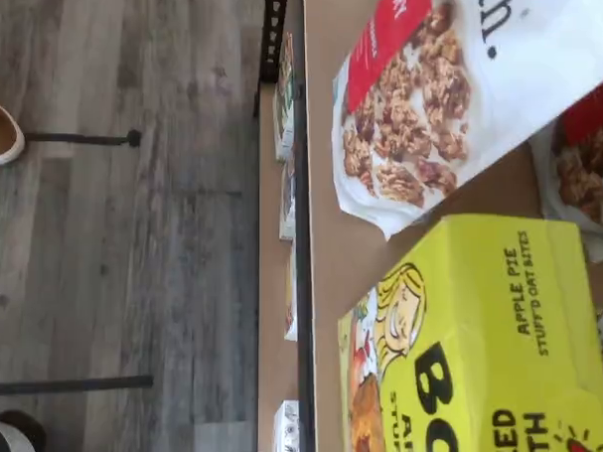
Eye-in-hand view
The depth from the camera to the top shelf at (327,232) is 357 millimetres.
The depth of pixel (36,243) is 1079 millimetres.
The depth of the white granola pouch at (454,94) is 254 millimetres.
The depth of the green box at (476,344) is 180 millimetres.
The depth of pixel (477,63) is 238 millimetres.
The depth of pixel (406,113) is 283 millimetres.
